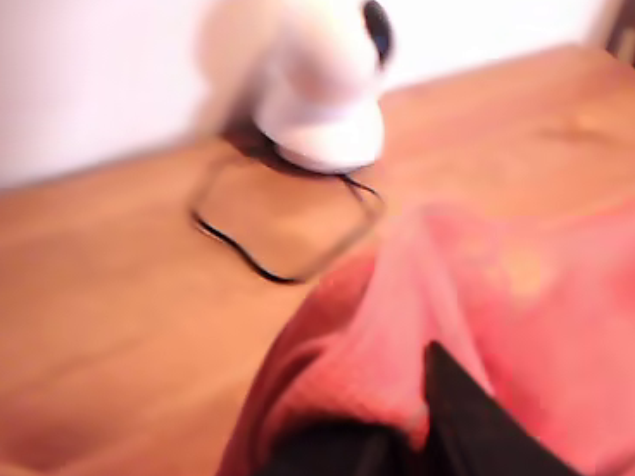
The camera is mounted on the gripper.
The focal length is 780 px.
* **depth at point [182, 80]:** 20.6 inches
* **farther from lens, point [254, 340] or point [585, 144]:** point [585, 144]
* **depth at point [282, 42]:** 19.9 inches
